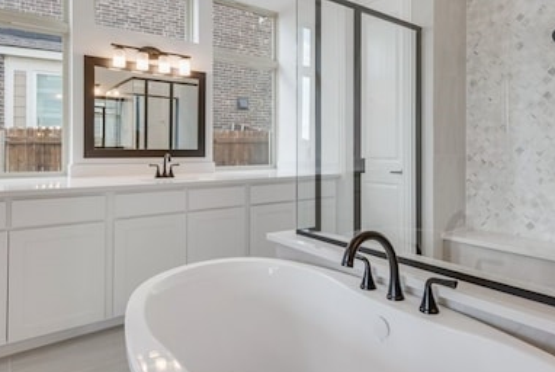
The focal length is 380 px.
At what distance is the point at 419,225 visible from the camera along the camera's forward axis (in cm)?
246

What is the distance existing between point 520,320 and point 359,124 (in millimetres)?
1776

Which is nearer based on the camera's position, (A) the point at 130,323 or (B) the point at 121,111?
(A) the point at 130,323

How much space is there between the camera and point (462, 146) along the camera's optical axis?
2547 mm

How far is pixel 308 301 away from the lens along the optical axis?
169 cm

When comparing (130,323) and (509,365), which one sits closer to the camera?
(509,365)

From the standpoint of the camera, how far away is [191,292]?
5.48 ft

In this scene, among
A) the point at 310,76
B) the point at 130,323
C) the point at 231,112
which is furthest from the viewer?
the point at 231,112

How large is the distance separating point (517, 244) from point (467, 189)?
23.0 inches

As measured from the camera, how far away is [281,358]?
1.73 metres

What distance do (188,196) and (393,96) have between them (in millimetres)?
1601

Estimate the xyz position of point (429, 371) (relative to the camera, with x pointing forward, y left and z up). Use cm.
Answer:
(125, -49, -59)

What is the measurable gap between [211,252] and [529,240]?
2.05 metres

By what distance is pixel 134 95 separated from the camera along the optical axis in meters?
3.15

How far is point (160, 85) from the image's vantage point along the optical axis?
326cm

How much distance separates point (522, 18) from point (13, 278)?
3310 mm

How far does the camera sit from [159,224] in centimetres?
260

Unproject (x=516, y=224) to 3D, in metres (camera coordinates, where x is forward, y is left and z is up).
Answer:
(2.36, -1.50, -0.23)

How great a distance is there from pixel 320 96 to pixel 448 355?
1840mm

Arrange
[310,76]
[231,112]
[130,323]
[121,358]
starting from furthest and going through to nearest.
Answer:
[231,112] > [310,76] > [121,358] > [130,323]

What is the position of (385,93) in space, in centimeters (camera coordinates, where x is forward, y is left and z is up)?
(265, -77, 67)

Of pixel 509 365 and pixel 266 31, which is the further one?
pixel 266 31

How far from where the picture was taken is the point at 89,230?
2.36m
